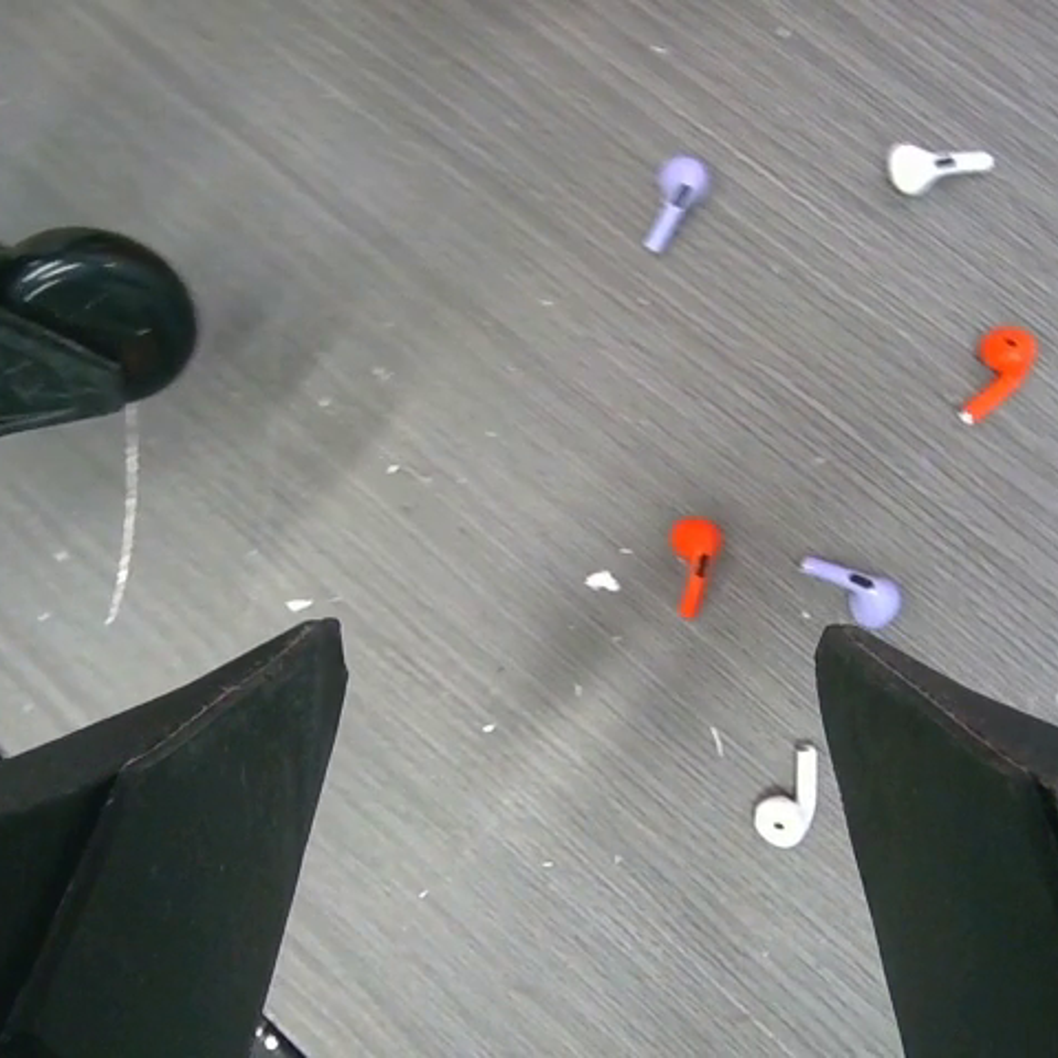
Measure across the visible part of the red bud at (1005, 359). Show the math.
Real size ≈ 2.7 cm
Edge pixels: (991, 410), (1014, 328)
Size in pixels = √((1014 - 991)² + (410 - 328)²) = 85 px
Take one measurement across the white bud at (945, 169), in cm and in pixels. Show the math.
Real size ≈ 3.5 cm
Edge pixels: (887, 169), (992, 169)
Size in pixels = 992 - 887 = 105 px
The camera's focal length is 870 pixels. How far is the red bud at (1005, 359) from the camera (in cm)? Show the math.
Distance = focal length · real size / size in pixels = 870 · 2.7 / 85 = 27.6 cm
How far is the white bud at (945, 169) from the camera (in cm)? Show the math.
Distance = focal length · real size / size in pixels = 870 · 3.5 / 105 = 29.0 cm
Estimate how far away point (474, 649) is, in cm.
29.5
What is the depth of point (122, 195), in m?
0.316
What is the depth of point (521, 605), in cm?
29.4
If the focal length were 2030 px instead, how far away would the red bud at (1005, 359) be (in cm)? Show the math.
Distance = focal length · real size / size in pixels = 2030 · 2.7 / 85 = 64.5 cm
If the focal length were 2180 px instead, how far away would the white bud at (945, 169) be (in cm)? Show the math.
Distance = focal length · real size / size in pixels = 2180 · 3.5 / 105 = 72.7 cm
